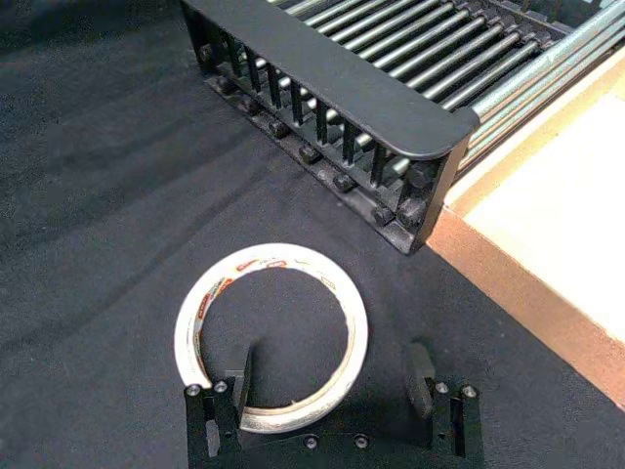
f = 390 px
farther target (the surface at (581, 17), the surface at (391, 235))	the surface at (581, 17)
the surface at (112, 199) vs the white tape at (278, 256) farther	the surface at (112, 199)
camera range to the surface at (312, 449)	12 centimetres
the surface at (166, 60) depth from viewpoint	32 centimetres
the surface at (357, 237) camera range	22 centimetres
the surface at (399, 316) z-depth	20 centimetres
